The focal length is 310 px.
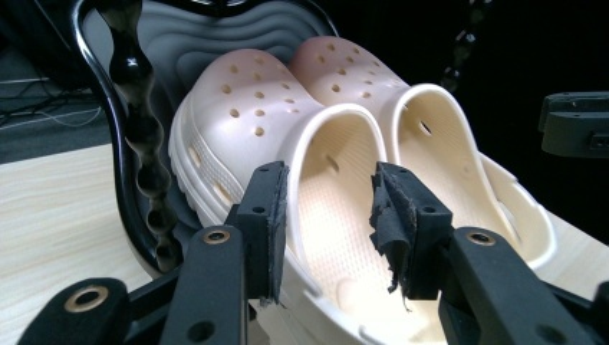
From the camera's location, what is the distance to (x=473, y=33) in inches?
9.64

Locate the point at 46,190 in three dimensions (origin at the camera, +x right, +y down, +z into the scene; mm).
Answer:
(-317, 22, 380)

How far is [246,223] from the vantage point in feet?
0.253

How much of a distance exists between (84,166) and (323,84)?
370mm

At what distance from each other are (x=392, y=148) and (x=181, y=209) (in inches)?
5.99

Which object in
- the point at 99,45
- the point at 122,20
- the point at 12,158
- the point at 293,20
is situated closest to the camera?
the point at 122,20

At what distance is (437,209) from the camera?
0.076m

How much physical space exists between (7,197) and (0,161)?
1.309m

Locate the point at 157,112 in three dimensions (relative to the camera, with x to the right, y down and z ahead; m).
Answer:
(-0.128, -0.052, 0.270)

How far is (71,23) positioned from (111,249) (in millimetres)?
216

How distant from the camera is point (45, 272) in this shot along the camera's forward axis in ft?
0.976

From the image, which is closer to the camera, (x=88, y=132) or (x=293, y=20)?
(x=293, y=20)

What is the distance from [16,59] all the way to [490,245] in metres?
2.286

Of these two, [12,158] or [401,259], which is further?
[12,158]

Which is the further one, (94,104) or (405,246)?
(94,104)

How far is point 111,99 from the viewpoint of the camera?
0.242m

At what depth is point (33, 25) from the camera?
1539mm

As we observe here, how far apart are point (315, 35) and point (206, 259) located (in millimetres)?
373

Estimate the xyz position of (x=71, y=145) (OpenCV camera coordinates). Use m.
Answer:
(-1.087, -0.125, 1.439)

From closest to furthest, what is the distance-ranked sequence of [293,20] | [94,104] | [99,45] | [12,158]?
[99,45] < [293,20] < [12,158] < [94,104]

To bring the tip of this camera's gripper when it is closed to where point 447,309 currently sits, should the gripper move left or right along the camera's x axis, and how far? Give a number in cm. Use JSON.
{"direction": "right", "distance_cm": 2.3}

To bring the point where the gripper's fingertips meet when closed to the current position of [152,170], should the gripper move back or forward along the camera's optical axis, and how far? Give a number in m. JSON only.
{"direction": "forward", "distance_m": 0.040}

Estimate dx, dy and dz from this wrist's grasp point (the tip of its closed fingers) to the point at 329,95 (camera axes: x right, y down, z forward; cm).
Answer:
(1.0, -6.7, 12.6)

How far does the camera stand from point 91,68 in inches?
9.80

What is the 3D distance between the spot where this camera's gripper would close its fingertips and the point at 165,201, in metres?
0.102

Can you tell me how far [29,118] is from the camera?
5.163 feet

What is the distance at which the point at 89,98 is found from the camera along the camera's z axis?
1.804m
